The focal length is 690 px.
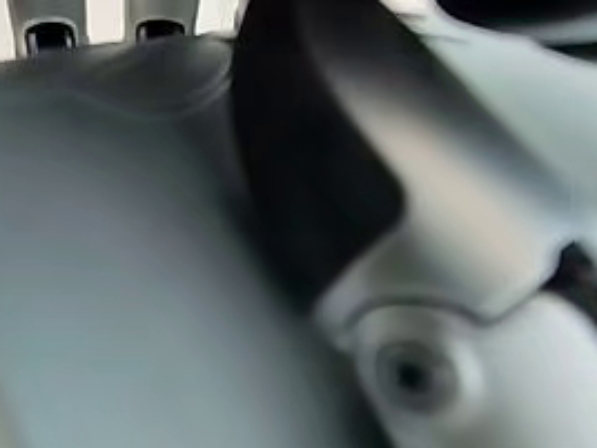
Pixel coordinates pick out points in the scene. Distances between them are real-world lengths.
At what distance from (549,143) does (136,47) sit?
48 mm

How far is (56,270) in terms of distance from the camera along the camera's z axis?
6.9 cm

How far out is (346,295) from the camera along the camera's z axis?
2.74 inches

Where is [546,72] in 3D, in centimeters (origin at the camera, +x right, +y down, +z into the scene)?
(2.6, -1.6, 8.3)

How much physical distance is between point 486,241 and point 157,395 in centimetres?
3.3

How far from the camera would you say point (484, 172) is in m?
0.068

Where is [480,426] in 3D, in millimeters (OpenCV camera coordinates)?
(16, 18, 66)

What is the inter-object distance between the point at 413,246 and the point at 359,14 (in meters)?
0.023

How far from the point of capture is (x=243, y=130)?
7.4 centimetres

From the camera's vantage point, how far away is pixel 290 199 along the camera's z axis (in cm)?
7.1

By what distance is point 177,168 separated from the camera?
2.88 inches

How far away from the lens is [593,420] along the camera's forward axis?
0.221 feet

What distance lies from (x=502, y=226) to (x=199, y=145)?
31 millimetres

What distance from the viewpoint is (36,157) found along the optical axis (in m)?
0.073

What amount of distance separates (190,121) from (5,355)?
3.2 cm

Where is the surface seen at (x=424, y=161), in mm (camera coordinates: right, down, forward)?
(11, -6, 67)

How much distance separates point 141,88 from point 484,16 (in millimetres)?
36

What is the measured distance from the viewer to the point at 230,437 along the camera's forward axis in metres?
0.067
